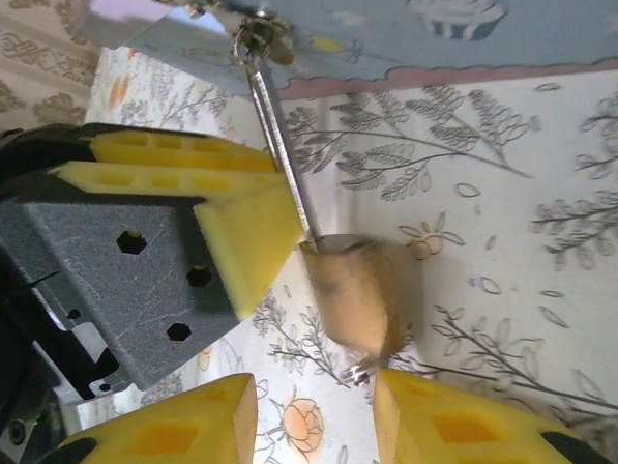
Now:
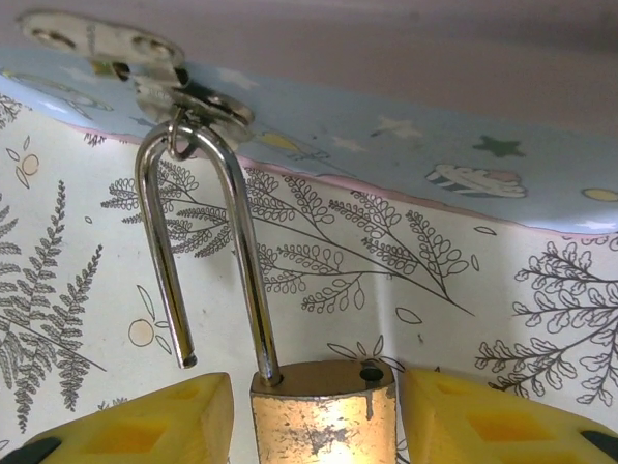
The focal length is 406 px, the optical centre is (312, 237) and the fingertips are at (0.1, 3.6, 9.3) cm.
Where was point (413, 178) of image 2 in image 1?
[426, 38]
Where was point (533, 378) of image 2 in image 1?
[599, 236]
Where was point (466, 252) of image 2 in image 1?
[526, 115]
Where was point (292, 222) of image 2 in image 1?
[377, 128]
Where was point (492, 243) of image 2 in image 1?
[555, 99]
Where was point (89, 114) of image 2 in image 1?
[238, 75]
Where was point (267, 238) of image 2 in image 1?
[359, 147]
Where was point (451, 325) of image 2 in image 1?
[509, 192]
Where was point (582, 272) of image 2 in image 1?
out of view
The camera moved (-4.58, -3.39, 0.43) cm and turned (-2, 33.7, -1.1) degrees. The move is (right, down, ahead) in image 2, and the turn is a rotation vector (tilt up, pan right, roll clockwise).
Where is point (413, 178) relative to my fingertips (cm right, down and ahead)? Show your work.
Same point in image 1: (426, 38)
Lens distortion: small
Corrected for the turn = (426, 38) rotated by (2, -33.7, 1.1) degrees = (184, 18)
Shift in x = 184 - 413 = -229 px
Pixels from centre = 184 - 312 = -128 px
Depth = (focal length * move right - pixels from centre * move ahead) / shift = (406 * (-4.58) - (-128) * 0.43) / (-229) = (-1859.48 - (-55.04)) / (-229) = -1804.44 / (-229) = 7.9 cm
Right of the camera = (x - centre x) * depth / focal length = (413 - 312) * 7.9 / 406 = 2.0 cm
Down from the camera = (y - centre y) * depth / focal length = (178 - 237) * 7.9 / 406 = -1.1 cm
From the fingertips = (right, down, depth) - fingertips = (2.0, -1.1, 7.9) - (0.1, 3.6, 9.3) = (1.9, -4.7, -1.4) cm
Would the fingertips close on that exact spot? no
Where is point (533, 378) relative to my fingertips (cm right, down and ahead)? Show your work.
Same point in image 1: (599, 236)
Lens distortion: small
Corrected for the turn = (599, 236) rotated by (2, -33.7, 1.1) degrees = (323, 225)
Shift in x = 323 - 533 = -210 px
Pixels from centre = 323 - 312 = 11 px
Depth = (focal length * move right - pixels from centre * move ahead) / shift = (406 * (-4.58) - 11 * 0.43) / (-210) = (-1859.48 - 4.73) / (-210) = -1864.21 / (-210) = 8.9 cm
Right of the camera = (x - centre x) * depth / focal length = (533 - 312) * 8.9 / 406 = 4.8 cm
Down from the camera = (y - centre y) * depth / focal length = (378 - 237) * 8.9 / 406 = 3.1 cm
From the fingertips = (right, down, depth) - fingertips = (4.8, 3.1, 8.9) - (0.1, 3.6, 9.3) = (4.7, -0.5, -0.4) cm
Would the fingertips close on that exact spot? maybe
